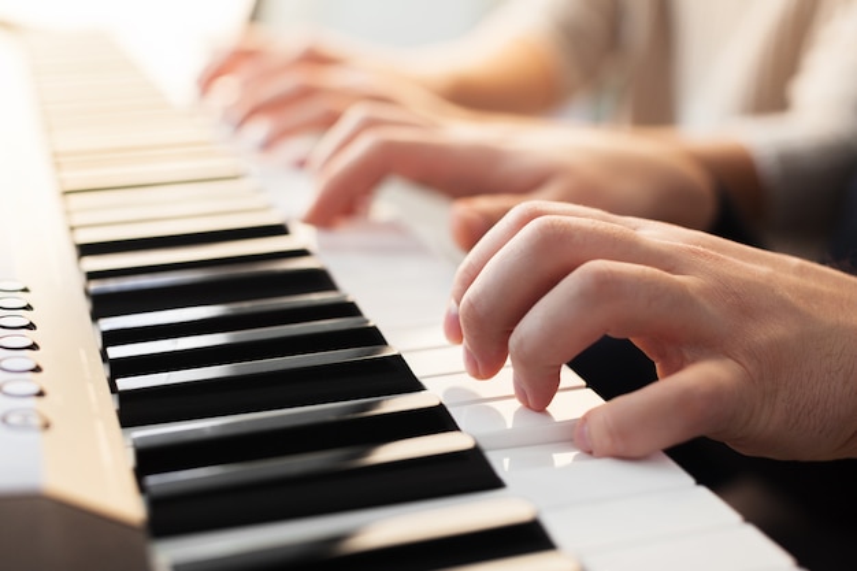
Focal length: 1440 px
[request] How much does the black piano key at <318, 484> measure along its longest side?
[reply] 8.1 cm.
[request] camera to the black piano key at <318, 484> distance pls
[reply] 34.5 cm.
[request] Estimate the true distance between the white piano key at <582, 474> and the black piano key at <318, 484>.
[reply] 6.6 cm.
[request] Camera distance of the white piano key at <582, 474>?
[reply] 35.9 cm.
